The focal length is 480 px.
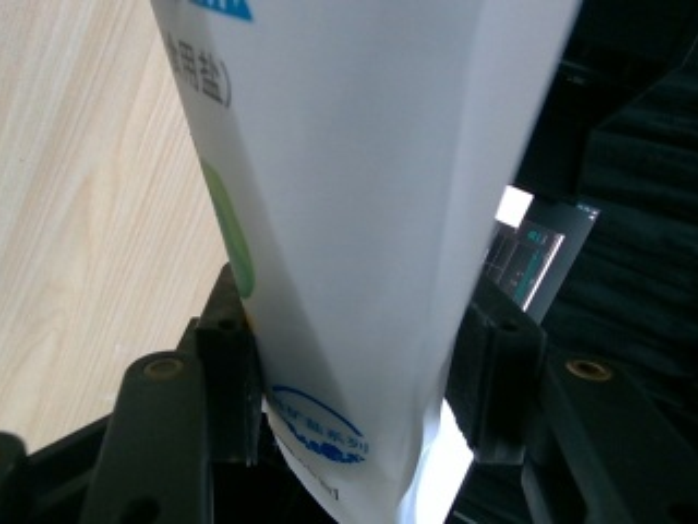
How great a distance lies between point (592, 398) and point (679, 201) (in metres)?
2.066

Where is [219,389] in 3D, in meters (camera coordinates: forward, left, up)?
(0.078, 0.022, -0.021)

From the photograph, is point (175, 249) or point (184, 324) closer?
point (175, 249)

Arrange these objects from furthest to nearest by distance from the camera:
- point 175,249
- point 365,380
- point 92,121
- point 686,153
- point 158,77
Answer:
point 686,153 > point 175,249 > point 158,77 > point 92,121 > point 365,380

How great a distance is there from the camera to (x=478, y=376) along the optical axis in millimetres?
82

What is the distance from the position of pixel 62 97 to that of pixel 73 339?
143mm

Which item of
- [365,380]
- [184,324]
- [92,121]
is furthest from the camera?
[184,324]

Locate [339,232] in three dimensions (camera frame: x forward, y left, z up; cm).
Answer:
(6.0, 0.1, 0.4)

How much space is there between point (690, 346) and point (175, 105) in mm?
2067

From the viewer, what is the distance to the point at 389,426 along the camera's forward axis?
79mm

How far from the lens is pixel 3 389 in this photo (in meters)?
0.225

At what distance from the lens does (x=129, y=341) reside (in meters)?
0.324

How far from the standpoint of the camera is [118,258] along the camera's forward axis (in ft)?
0.892

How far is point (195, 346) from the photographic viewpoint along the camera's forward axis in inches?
3.06

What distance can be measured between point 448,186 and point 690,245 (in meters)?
2.091

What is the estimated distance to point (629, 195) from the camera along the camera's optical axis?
184.5 centimetres

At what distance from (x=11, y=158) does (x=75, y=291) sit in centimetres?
9.2

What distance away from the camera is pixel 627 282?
1.885 metres

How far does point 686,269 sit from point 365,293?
2.098m

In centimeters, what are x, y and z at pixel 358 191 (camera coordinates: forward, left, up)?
(5.7, -0.1, 0.8)

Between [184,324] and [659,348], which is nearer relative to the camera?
[184,324]

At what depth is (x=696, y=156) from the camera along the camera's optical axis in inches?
68.78
